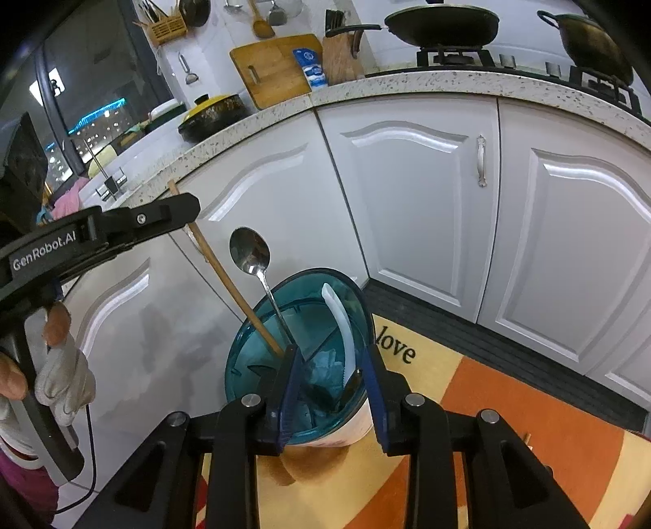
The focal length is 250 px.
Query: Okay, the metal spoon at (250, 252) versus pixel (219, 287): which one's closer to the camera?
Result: The metal spoon at (250, 252) is closest.
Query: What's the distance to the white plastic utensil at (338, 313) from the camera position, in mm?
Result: 172 mm from the camera.
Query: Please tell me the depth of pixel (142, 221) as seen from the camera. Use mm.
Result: Close to 100 mm.
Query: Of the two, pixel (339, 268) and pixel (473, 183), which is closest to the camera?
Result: The nearer one is pixel (473, 183).
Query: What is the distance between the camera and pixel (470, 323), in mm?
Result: Looks like 757 mm.
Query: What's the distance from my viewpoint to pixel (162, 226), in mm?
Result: The camera is 114 mm from pixel (162, 226).
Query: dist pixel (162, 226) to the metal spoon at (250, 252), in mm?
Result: Best guess: 77 mm.
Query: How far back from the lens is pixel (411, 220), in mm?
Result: Approximately 626 mm.
